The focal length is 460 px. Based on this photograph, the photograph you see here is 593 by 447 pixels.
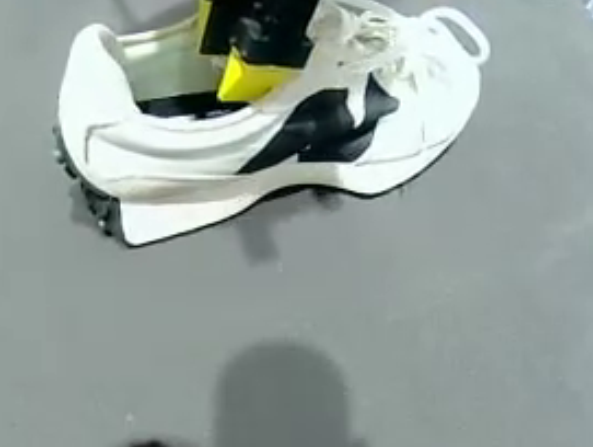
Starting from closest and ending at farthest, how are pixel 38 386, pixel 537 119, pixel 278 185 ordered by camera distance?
1. pixel 38 386
2. pixel 278 185
3. pixel 537 119

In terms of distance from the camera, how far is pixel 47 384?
0.217 metres

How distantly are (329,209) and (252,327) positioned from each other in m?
0.092

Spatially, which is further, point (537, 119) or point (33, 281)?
point (537, 119)

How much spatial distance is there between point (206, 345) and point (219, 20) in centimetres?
17.0

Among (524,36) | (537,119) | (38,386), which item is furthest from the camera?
(524,36)

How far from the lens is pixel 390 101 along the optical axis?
26.9 centimetres

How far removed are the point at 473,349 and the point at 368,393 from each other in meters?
0.078

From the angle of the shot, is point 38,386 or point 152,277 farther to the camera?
point 152,277

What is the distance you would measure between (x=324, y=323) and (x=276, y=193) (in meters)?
0.088

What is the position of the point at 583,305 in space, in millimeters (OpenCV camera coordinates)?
(225, 48, 306)

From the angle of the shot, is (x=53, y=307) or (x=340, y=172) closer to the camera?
(x=53, y=307)

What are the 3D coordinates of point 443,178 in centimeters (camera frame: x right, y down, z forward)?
(10.7, -3.6, 32.8)

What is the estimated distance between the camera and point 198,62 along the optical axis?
0.254 m

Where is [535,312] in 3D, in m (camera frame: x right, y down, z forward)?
(0.171, 0.052, 0.294)

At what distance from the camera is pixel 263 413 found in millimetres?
233

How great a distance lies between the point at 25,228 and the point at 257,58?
182 mm

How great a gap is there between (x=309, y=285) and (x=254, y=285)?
32 millimetres

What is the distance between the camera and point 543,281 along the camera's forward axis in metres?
0.307

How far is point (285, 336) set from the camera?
10.03 inches

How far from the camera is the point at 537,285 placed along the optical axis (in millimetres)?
304

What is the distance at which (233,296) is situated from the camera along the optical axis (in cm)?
26.0

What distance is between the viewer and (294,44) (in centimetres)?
19.0
